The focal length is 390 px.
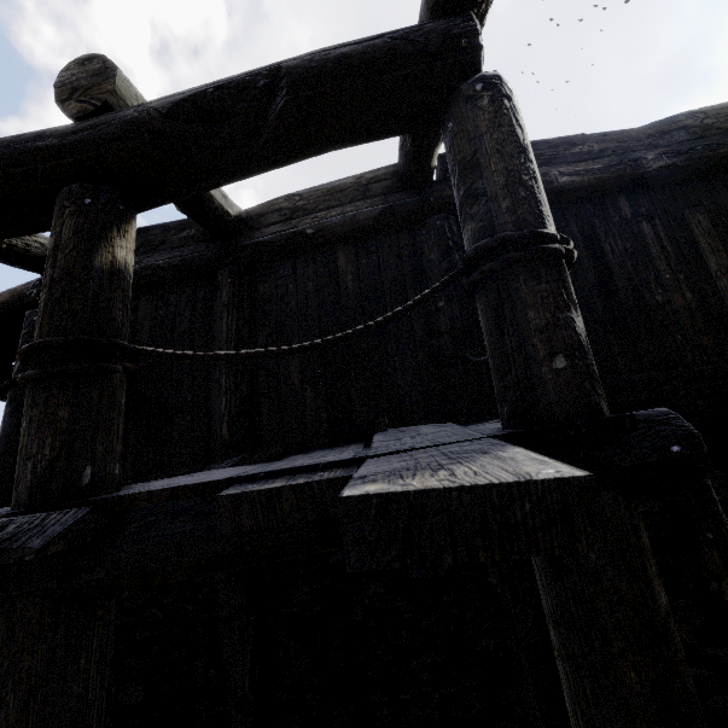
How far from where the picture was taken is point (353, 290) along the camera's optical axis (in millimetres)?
4166

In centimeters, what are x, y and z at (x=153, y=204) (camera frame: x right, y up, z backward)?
(-132, 100, -240)

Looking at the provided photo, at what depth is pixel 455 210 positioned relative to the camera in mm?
4259

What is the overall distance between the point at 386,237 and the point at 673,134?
341 centimetres

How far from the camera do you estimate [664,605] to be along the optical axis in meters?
1.42

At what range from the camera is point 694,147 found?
165 inches

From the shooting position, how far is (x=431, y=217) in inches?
164

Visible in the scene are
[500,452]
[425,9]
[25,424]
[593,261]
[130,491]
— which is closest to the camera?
[500,452]

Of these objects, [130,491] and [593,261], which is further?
[593,261]

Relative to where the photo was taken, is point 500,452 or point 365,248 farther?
point 365,248

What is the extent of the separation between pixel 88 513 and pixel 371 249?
353 centimetres

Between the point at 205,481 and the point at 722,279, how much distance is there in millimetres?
5031

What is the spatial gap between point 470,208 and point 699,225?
149 inches

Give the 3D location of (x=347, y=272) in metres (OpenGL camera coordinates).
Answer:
(-0.19, 1.01, -4.23)

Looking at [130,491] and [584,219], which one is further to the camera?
[584,219]

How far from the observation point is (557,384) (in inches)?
62.6

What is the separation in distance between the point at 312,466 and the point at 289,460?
59 cm

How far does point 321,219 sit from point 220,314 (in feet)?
5.07

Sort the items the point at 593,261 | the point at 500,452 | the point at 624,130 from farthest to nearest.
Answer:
1. the point at 624,130
2. the point at 593,261
3. the point at 500,452

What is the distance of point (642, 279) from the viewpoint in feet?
13.1

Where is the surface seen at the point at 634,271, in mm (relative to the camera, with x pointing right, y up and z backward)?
(2784, 958, -4011)

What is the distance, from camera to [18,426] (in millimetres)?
4049

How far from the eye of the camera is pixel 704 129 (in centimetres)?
432
